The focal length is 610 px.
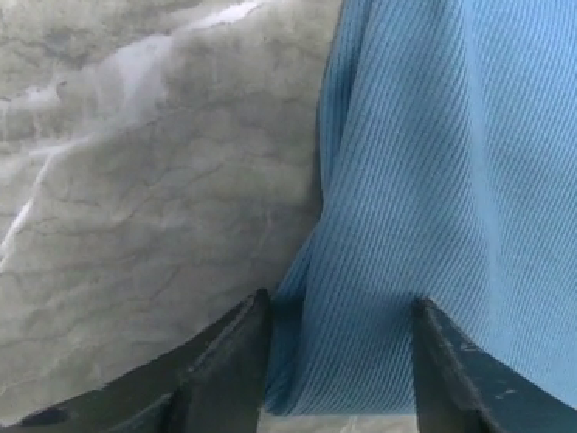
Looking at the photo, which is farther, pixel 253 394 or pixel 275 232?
pixel 275 232

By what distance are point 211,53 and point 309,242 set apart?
1.93 inches

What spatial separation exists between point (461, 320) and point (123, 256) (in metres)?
0.086

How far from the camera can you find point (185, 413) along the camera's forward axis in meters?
0.082

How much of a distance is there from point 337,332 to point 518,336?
6.5 centimetres

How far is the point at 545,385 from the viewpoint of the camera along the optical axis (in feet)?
0.613

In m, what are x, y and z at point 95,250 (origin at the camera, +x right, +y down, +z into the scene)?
(-0.041, 0.007, 0.134)

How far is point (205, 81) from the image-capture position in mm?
133

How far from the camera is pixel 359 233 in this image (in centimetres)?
14.5

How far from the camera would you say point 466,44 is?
140mm

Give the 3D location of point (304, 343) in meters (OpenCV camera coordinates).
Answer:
(0.004, 0.031, 0.148)

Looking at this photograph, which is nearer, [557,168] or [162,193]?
[162,193]

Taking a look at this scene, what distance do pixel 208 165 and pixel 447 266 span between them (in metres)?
0.064

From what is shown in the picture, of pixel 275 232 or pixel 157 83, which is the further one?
pixel 275 232

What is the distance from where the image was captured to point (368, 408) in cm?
15.9

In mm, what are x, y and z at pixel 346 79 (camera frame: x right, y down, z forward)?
(14, -32, 144)

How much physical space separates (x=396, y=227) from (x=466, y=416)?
0.248ft

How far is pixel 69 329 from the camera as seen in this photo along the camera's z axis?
0.137 m

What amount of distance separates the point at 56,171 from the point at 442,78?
86mm

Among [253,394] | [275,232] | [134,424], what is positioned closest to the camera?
[134,424]

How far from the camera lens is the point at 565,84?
0.160m

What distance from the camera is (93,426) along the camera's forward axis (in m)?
0.072

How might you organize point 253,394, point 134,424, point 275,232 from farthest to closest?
1. point 275,232
2. point 253,394
3. point 134,424
